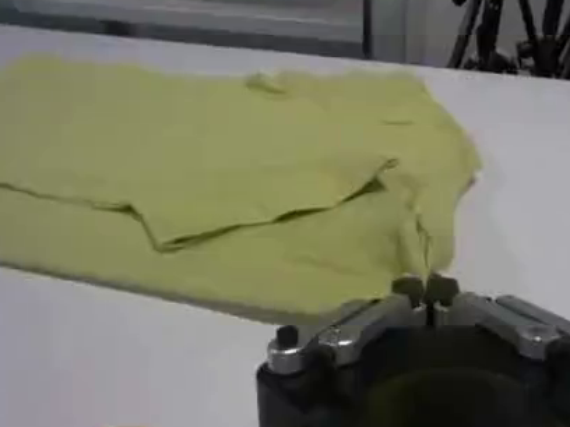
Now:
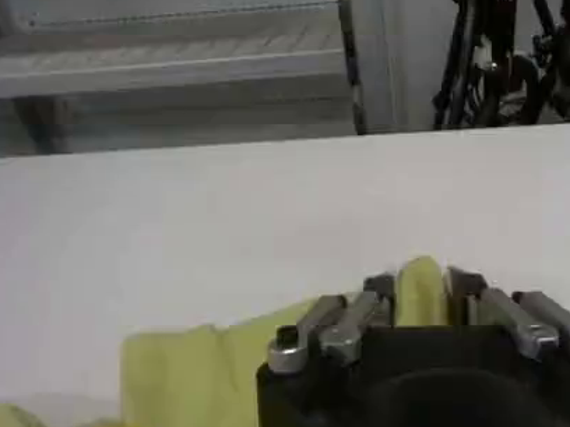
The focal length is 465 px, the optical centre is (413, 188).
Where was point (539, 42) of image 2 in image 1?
[521, 47]
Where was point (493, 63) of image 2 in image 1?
[479, 57]
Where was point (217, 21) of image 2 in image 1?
out of view
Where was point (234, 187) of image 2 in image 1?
[265, 70]
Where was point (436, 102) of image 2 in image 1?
hidden
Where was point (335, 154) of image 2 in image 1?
[328, 66]
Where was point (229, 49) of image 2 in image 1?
[277, 12]
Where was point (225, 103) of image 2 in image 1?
hidden
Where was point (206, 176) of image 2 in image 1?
[250, 63]
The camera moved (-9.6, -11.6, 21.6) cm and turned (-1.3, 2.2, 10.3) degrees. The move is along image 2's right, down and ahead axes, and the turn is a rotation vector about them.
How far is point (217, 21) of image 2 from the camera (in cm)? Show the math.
Match in image 1: out of view, so can't triangulate
Depth by eye ~ 102.7 cm
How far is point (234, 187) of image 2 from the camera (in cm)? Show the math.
Match in image 1: (265, 70)
Lens distortion: small
With the camera's turn undone = (265, 70) rotated by (1.3, -2.2, -10.3) degrees = (224, 88)
Disparity in y = 88 - 187 = -99 px
Pixels from centre = 88 - 188 = -100 px
Depth = (focal length * move down - pixels from centre * move ahead) / disparity = (465 * (-11.6) - (-100) * 21.6) / (-99) = (-5394 - (-2160)) / (-99) = -3234 / (-99) = 32.7 cm
